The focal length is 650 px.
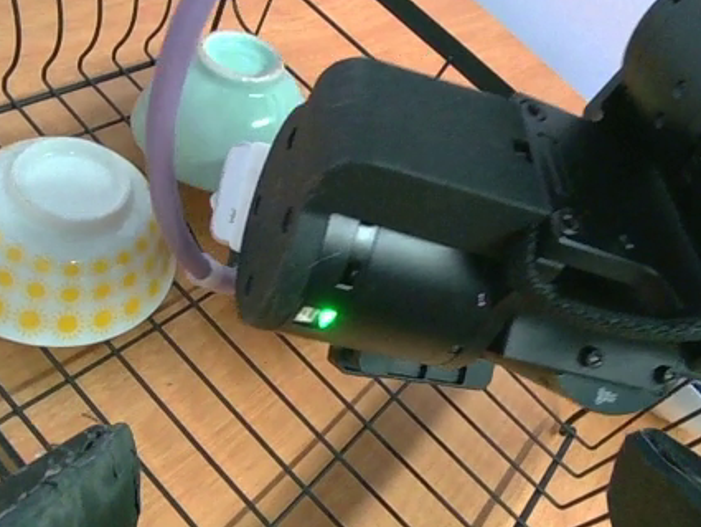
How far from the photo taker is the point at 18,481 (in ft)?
0.242

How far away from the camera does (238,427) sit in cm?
35.4

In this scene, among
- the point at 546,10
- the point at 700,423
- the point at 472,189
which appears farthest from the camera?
the point at 546,10

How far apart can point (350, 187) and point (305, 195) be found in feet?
0.033

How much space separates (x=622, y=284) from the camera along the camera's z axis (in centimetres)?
15.1

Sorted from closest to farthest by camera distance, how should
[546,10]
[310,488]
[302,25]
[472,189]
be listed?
[472,189] → [310,488] → [302,25] → [546,10]

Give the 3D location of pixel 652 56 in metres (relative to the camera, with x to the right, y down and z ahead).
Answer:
(0.072, -0.049, 0.149)

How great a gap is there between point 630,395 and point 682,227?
57 mm

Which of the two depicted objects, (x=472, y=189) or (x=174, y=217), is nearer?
(x=472, y=189)

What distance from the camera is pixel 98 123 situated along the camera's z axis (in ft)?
1.429

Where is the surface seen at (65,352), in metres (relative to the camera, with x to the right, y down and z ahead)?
(-0.148, 0.046, 0.340)

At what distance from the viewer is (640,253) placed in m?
0.145

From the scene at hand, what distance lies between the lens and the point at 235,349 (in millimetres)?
378

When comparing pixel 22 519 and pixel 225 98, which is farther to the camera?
pixel 225 98

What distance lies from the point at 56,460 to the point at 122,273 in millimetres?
256

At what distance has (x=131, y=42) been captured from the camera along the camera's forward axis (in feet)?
1.617

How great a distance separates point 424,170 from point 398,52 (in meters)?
0.540

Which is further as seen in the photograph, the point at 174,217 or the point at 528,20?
the point at 528,20

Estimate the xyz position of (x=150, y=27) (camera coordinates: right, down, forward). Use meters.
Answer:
(-0.159, -0.189, 0.511)

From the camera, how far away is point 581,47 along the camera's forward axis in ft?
2.544

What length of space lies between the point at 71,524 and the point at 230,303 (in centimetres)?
32.1

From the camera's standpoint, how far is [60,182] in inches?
12.33

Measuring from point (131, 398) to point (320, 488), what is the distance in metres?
0.111
